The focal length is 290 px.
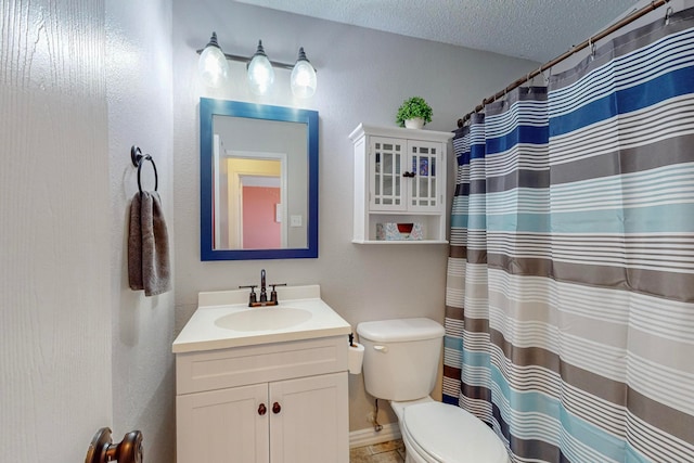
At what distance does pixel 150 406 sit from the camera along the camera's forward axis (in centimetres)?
109

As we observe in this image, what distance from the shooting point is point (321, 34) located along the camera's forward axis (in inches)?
65.2

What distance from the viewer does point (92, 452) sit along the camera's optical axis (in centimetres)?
42

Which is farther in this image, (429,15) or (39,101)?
(429,15)

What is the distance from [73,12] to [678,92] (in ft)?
4.63

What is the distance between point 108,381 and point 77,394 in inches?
5.9

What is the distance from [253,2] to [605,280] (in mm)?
2047

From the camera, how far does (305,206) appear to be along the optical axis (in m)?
1.65

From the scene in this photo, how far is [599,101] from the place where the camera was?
3.41 ft

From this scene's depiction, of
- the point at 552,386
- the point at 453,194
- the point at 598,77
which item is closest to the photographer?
the point at 598,77

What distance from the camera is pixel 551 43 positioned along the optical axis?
1.87m

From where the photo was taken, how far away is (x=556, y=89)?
1.22 m

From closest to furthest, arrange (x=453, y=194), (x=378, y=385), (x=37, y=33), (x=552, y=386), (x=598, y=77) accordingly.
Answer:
(x=37, y=33) < (x=598, y=77) < (x=552, y=386) < (x=378, y=385) < (x=453, y=194)

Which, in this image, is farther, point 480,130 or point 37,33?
point 480,130

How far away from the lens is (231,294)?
60.0 inches

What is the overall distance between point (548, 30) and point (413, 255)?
5.19 ft

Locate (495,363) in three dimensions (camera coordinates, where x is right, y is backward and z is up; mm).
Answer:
(770, -1492, -689)

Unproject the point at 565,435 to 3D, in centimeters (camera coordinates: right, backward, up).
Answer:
(86, -113, -81)

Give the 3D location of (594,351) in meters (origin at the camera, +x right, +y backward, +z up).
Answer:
(0.89, -1.03, -0.43)

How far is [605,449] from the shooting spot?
983mm

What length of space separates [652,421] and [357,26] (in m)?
2.16

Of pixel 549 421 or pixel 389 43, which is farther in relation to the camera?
pixel 389 43

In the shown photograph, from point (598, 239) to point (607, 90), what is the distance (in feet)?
1.72
